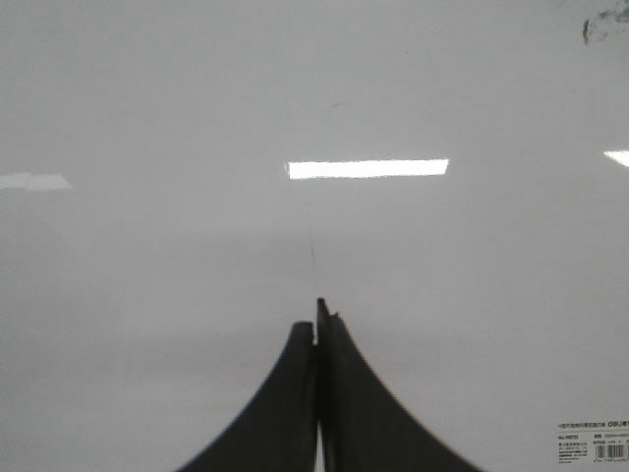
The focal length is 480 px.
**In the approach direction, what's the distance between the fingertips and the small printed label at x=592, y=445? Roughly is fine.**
6in

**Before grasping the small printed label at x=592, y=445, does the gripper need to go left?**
no

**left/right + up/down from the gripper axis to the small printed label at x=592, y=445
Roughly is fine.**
7in to the right, 7in down

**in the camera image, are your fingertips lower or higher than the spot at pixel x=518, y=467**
higher

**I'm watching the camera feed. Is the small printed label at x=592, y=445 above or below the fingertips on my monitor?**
below

